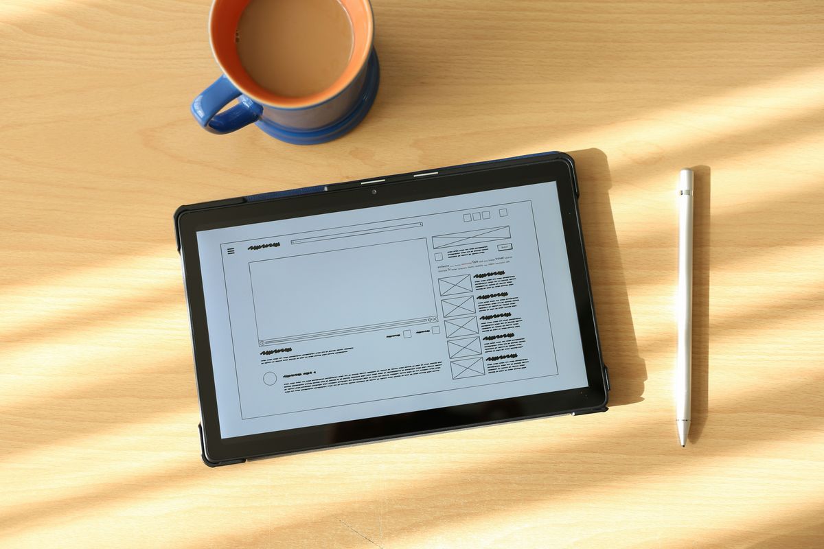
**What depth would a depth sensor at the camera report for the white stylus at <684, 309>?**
Depth: 48.4 cm.

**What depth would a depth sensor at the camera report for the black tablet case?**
Depth: 48.6 cm.

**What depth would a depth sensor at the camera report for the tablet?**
Depth: 48.2 cm.

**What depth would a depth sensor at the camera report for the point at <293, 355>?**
Depth: 48.3 cm.

